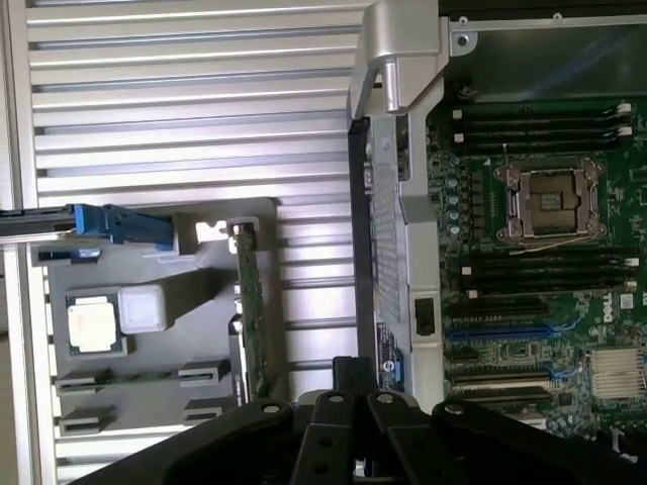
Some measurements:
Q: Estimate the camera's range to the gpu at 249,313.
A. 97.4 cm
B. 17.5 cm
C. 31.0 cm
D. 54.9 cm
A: C. 31.0 cm
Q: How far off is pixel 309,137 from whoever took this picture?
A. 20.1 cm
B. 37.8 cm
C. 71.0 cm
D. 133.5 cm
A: B. 37.8 cm
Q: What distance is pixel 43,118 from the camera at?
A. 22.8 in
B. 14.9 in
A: B. 14.9 in
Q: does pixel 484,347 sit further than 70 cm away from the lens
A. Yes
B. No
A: B. No
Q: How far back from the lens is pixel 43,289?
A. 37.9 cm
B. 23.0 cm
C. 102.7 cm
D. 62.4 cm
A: A. 37.9 cm
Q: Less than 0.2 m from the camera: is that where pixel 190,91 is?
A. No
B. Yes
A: A. No
